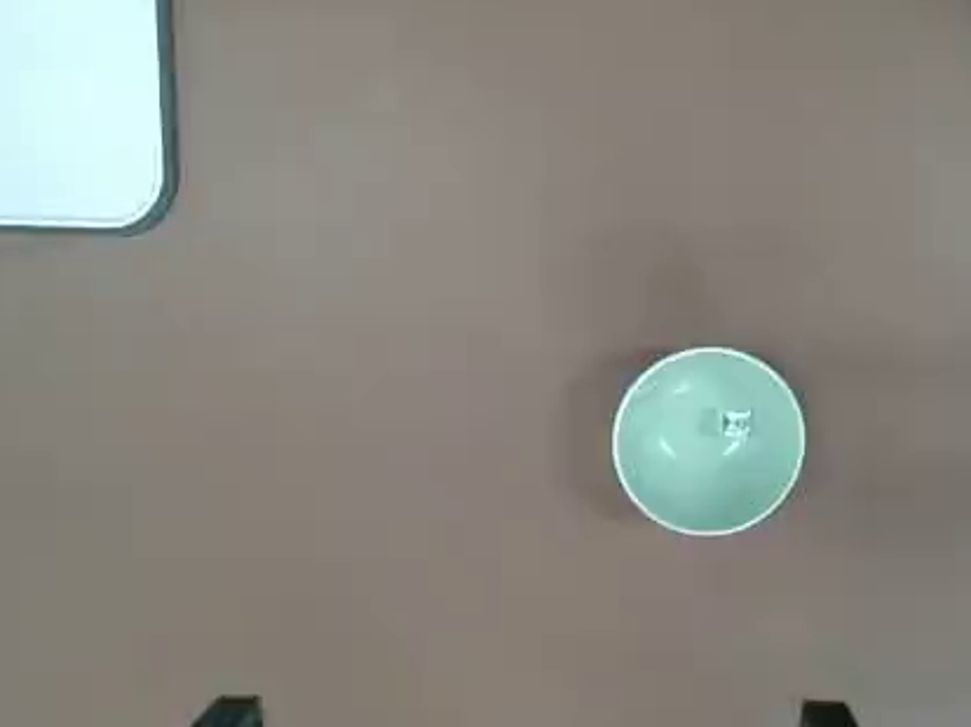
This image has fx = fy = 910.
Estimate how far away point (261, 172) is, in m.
0.602
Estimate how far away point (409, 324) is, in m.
0.617
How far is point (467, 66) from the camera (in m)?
0.588
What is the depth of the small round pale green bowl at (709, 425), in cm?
58.8
